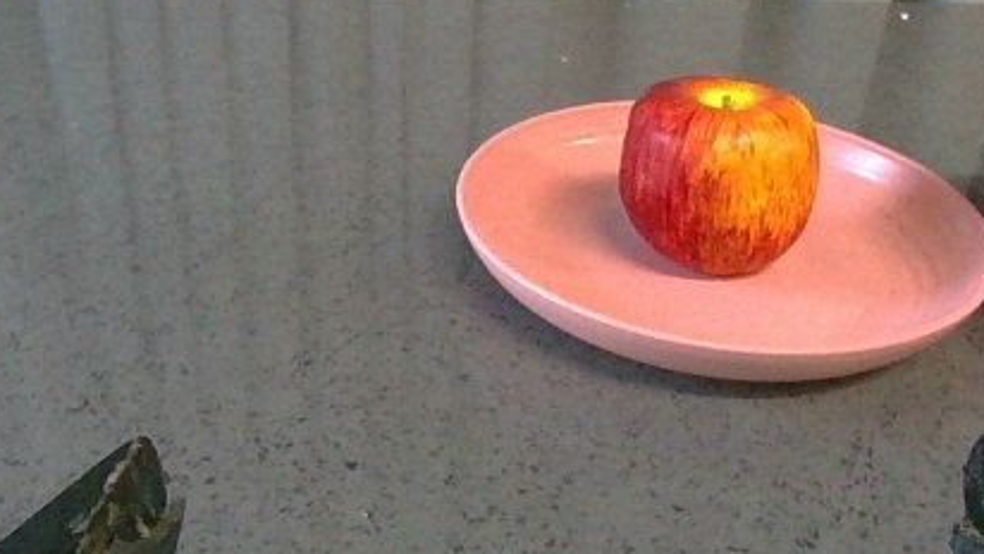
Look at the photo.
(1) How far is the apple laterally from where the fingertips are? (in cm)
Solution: right 8 cm
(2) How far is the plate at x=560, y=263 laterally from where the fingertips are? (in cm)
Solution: right 3 cm
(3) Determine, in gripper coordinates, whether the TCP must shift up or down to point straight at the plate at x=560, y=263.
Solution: down
